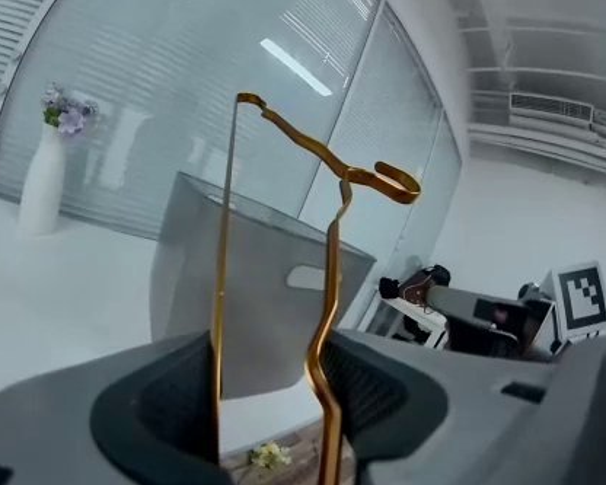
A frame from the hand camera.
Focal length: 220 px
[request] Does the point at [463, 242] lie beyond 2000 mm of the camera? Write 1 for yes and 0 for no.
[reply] 1
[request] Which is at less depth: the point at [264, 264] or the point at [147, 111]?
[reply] The point at [264, 264]
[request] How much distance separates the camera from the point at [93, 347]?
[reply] 190 mm
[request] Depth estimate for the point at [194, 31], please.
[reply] 430 mm
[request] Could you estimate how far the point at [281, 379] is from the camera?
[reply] 281 mm
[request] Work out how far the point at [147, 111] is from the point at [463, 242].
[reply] 3181 mm
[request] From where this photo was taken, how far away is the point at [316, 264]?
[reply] 214 mm
